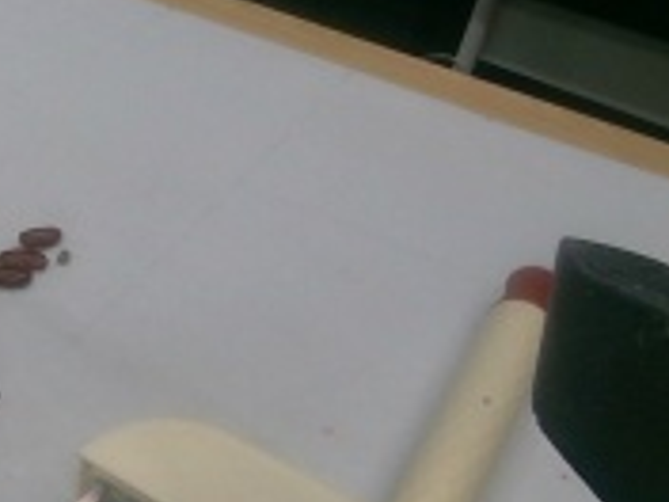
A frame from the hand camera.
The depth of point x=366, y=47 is 22 inches.
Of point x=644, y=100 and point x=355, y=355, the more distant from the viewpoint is point x=644, y=100.
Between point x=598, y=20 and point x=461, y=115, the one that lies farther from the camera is point x=598, y=20.
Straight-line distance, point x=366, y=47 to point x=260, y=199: 10 inches.
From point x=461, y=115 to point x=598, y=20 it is 51 inches.
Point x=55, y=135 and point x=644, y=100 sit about 60 inches from each other.
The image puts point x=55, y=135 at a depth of 14 inches.
